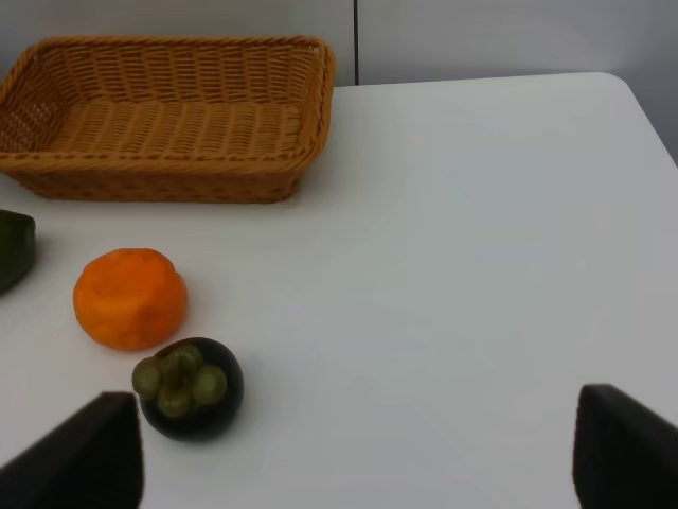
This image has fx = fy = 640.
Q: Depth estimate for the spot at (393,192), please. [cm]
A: About 55.7 centimetres
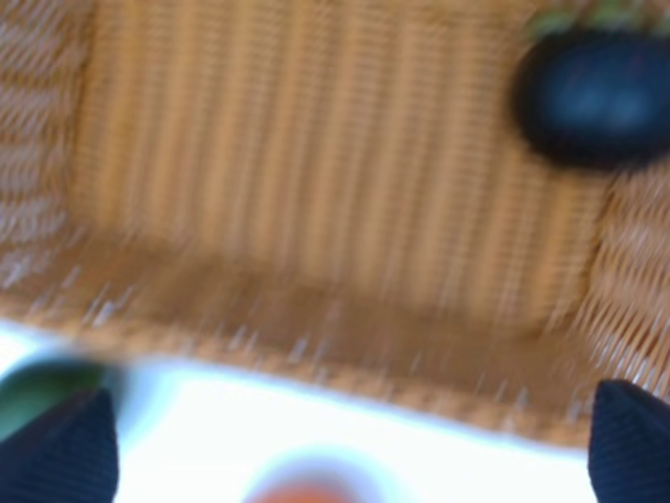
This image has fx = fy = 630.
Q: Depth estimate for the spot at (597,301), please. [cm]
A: About 28.0 centimetres
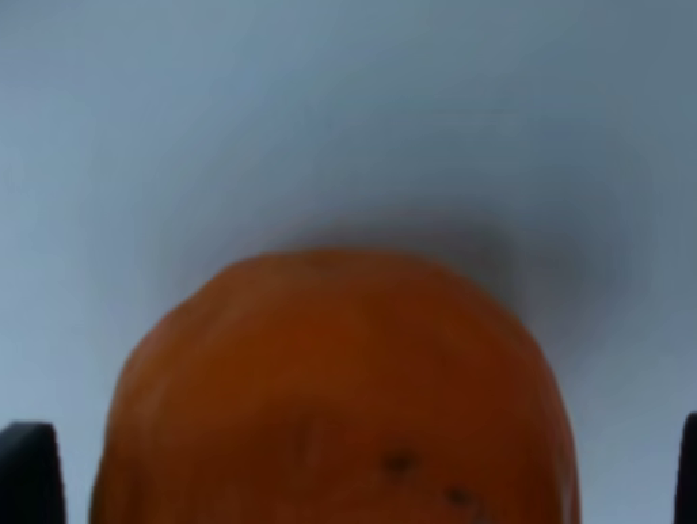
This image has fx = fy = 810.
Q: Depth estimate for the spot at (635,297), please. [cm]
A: About 16.2 centimetres
